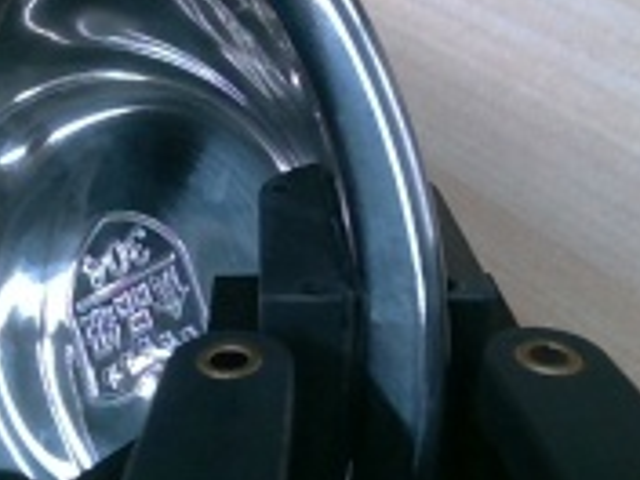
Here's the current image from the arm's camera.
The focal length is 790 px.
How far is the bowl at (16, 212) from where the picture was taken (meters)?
0.168

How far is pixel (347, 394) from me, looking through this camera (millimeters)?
78

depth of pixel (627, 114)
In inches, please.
6.5

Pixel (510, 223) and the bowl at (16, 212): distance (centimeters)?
10.5

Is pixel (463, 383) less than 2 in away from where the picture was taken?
no

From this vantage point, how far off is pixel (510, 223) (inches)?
6.5

